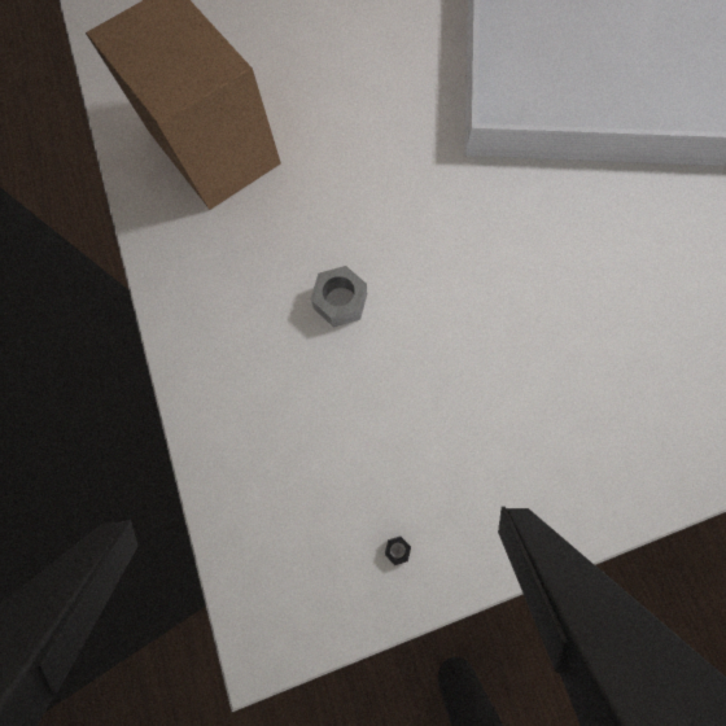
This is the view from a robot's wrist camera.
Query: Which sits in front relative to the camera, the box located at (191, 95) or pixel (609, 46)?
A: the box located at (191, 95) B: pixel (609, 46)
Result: A: the box located at (191, 95)
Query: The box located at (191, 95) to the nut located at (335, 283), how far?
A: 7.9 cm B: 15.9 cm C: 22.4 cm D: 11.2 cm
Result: B: 15.9 cm
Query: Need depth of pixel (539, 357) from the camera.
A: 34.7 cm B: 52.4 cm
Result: A: 34.7 cm
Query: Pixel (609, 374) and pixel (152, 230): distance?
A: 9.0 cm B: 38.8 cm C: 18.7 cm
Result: B: 38.8 cm
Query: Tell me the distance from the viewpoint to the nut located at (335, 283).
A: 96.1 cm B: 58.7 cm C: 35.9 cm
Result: C: 35.9 cm
